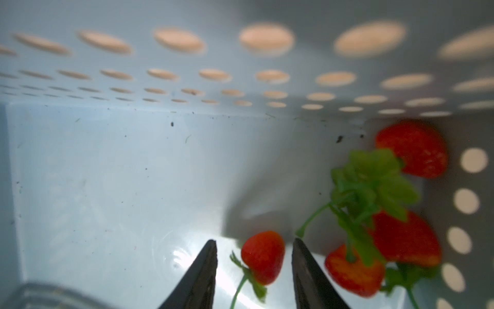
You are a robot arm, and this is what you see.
| the strawberry at 263,256 lateral displacement | Right: 0.3 inches |
